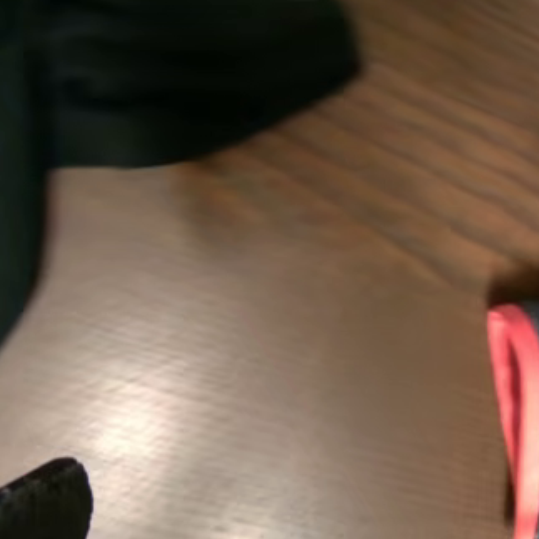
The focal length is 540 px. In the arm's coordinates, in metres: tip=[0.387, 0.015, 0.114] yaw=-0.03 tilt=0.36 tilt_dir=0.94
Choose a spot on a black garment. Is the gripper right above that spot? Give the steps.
Black garment: at (64, 77)
Going straight down, the gripper lands at: (281, 327)
Error right in the picture ≈ -0.069 m
Error up in the picture ≈ 0.087 m
Picture right, in the arm's axes = (cos(yaw), sin(yaw)) = (cos(-0.03), sin(-0.03)) = (1.000, -0.030)
Picture up, in the arm's axes = (-sin(yaw), cos(yaw)) = (0.030, 1.000)
Move = error right · picture right + error up · picture up = -0.069 · (1.000, -0.030) + 0.087 · (0.030, 1.000) = (-0.066, 0.089) m
New position = tip + move = (0.387, 0.015) + (-0.066, 0.089) = (0.321, 0.104) m
Length of the move = √((-0.066)² + 0.089²) = 0.111 m
Lined up (within 0.02 m)? 0.111 ≥ 0.02, so no
